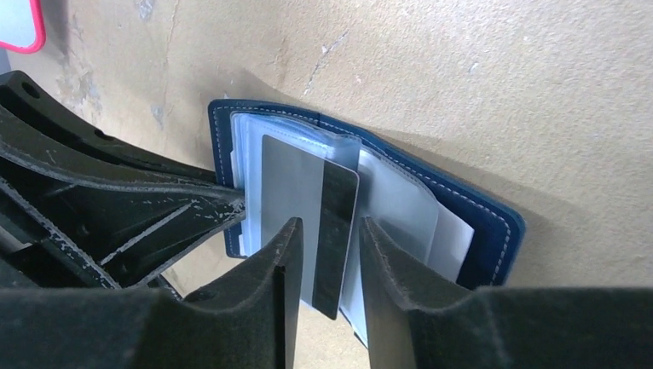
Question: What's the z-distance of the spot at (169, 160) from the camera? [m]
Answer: 0.192 m

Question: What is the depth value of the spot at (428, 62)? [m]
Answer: 0.130 m

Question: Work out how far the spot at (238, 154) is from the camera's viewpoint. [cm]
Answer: 18.4 cm

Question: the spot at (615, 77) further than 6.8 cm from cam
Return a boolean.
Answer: True

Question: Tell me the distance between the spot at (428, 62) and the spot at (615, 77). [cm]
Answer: 5.5 cm

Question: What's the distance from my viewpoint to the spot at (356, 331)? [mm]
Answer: 184 mm

